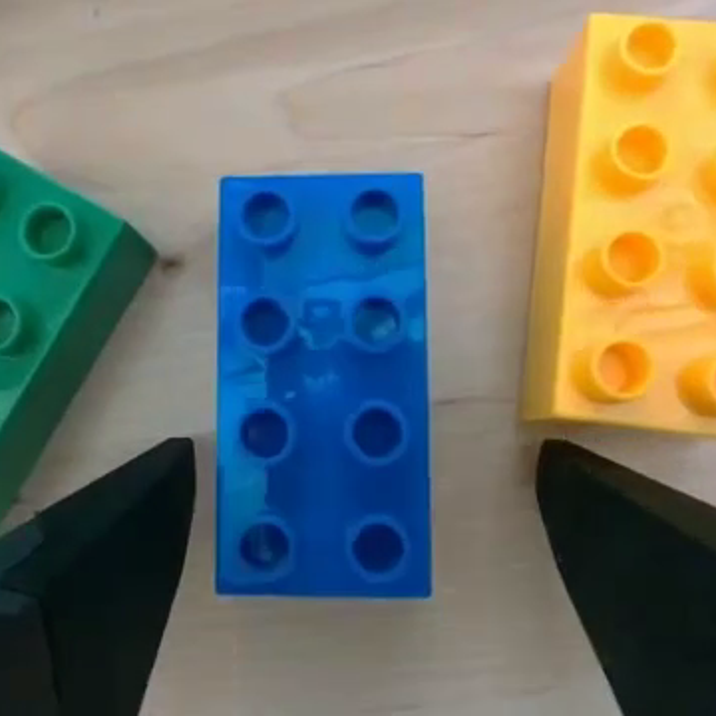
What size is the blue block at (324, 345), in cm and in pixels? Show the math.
Actual size: about 6.2 cm
Opposite edges: (324, 176), (324, 595)
Apparent size = 595 - 176 = 419 px
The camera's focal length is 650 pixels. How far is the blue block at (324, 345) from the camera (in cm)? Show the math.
Depth = focal length * actual size / apparent size = 650 * 6.2 / 419 = 9.6 cm
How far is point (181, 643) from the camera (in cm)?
11.0
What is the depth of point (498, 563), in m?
0.111
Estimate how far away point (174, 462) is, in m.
0.097
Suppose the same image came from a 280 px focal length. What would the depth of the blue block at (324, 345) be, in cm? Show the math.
Depth = focal length * actual size / apparent size = 280 * 6.2 / 419 = 4.1 cm
